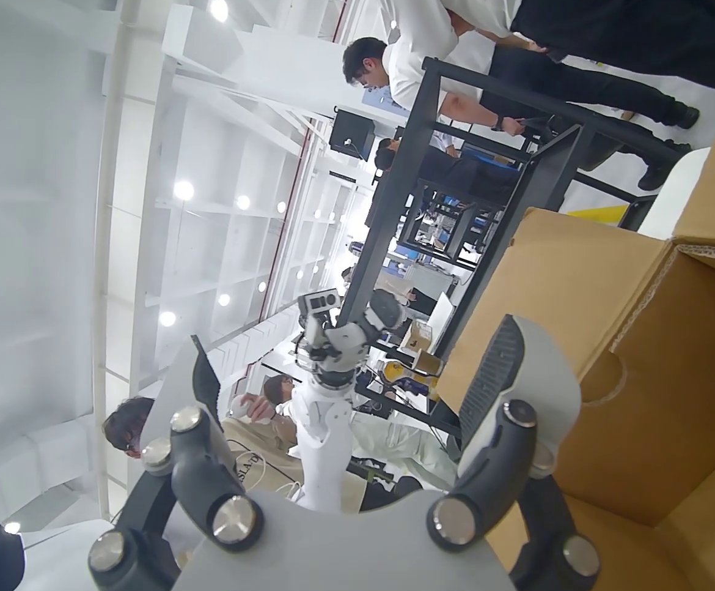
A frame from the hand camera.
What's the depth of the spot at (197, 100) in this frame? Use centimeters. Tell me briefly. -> Close to 364.0 centimeters.
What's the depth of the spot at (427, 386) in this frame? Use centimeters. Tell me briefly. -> Close to 80.4 centimeters.
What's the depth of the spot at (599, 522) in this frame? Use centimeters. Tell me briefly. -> Close to 22.7 centimeters.
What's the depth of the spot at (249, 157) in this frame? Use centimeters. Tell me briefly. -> Close to 465.6 centimeters.
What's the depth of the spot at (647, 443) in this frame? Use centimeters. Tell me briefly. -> Close to 22.5 centimeters.
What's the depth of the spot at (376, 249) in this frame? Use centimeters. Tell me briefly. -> Close to 74.9 centimeters.
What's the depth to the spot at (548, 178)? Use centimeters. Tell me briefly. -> Maybe 66.0 centimeters.
